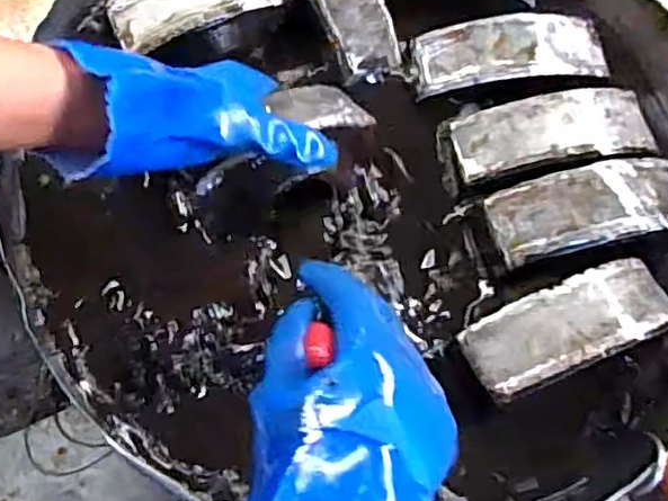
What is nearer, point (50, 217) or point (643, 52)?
point (50, 217)

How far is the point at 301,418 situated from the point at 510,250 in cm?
29.2

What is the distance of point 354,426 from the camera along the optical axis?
1.046ft

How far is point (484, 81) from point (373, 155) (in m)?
0.107

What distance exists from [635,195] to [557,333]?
129 millimetres

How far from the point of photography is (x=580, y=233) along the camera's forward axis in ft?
1.830

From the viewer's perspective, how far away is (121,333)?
530mm

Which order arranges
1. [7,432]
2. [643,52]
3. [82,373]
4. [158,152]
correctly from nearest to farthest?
[158,152], [82,373], [643,52], [7,432]

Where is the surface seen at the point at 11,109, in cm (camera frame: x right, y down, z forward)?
(-18.8, -8.2, 37.9)

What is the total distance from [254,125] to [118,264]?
0.160m

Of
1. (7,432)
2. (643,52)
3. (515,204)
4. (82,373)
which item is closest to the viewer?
(82,373)

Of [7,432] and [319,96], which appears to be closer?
[319,96]

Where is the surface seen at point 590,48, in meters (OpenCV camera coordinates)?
(0.212, -0.172, 0.629)

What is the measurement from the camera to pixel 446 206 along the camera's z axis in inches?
24.13

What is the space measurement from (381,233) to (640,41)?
0.927 feet

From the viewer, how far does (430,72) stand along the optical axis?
608 mm

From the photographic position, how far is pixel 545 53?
2.001ft

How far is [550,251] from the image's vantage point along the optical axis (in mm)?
558

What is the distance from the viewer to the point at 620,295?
1.804 ft

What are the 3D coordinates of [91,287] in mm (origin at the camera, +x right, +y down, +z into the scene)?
(-194, 30, 537)

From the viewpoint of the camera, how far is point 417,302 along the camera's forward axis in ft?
1.915

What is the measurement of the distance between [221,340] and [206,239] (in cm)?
8.2
